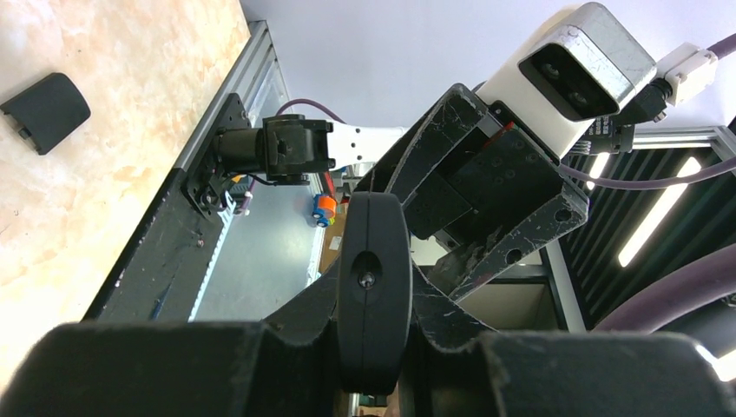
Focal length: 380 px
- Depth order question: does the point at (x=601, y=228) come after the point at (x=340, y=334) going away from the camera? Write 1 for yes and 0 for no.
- 1
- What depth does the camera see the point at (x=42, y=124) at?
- Roughly 0.264 m.
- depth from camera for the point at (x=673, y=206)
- Roughly 2.607 m.
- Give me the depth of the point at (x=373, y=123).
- 0.840 m.
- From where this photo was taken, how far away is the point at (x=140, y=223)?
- I'd say 0.375 m.
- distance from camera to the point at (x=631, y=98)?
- It's roughly 0.154 m from the lens.
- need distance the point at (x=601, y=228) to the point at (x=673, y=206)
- That's roughly 0.734 m.
